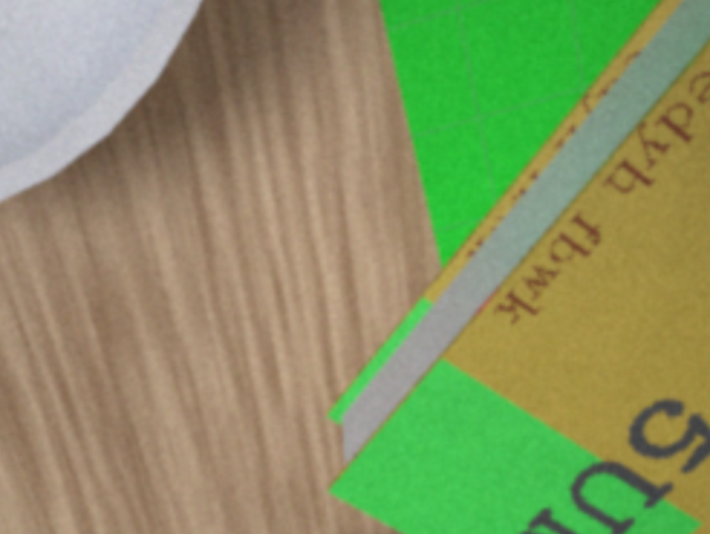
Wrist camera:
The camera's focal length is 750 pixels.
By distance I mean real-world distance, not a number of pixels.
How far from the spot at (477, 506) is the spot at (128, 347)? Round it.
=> 2 in
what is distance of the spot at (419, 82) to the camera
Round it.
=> 4 in
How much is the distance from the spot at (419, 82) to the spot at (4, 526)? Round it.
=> 4 in
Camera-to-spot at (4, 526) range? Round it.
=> 5 in
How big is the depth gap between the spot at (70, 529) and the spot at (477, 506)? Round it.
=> 1 in
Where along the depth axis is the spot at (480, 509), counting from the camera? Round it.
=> 4 in
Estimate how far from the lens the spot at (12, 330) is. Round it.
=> 4 in
